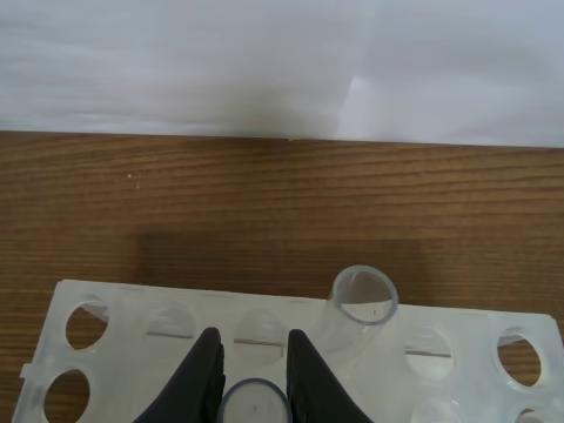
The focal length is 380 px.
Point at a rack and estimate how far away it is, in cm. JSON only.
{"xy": [127, 302], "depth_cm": 13.6}
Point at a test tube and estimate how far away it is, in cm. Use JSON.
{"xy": [255, 403], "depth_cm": 8.5}
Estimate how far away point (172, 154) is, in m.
0.28
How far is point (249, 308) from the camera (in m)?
0.13
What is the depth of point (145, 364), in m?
0.13
